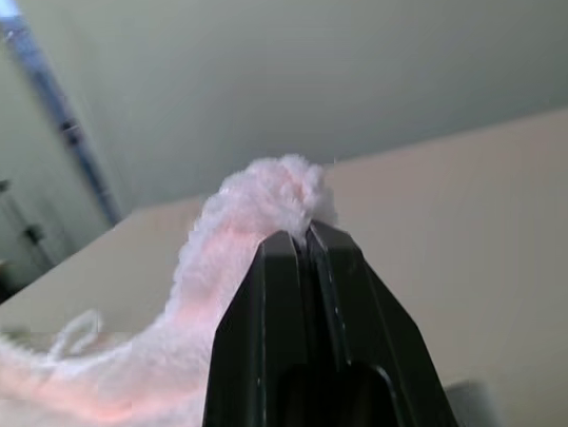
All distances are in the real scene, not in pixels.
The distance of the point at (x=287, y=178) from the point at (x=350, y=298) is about 49 millimeters.
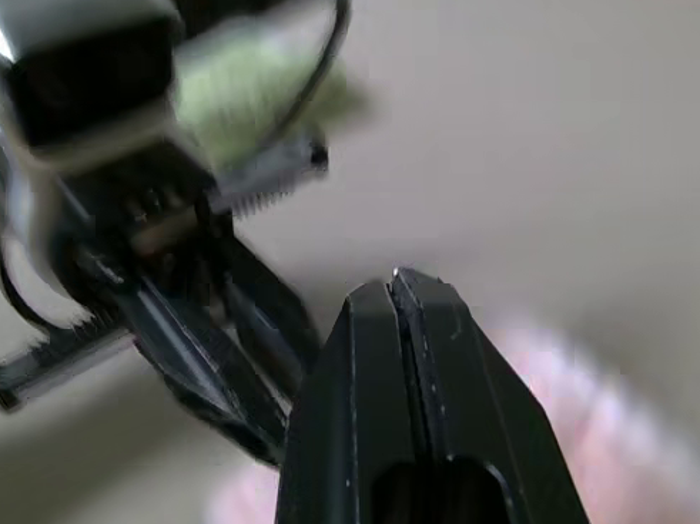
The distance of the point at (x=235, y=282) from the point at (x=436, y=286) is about 70 millimeters.
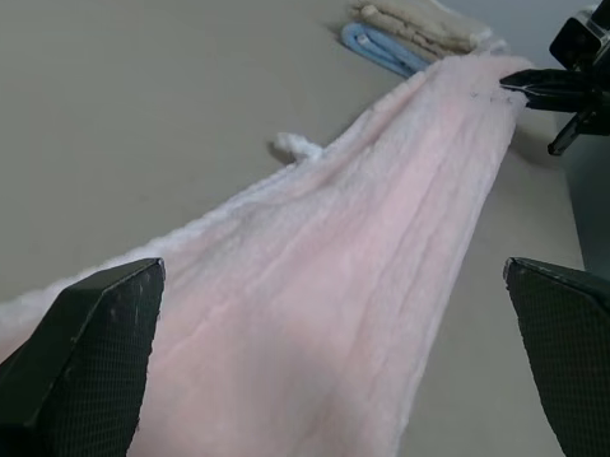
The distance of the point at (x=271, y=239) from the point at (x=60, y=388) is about 157 millimeters.
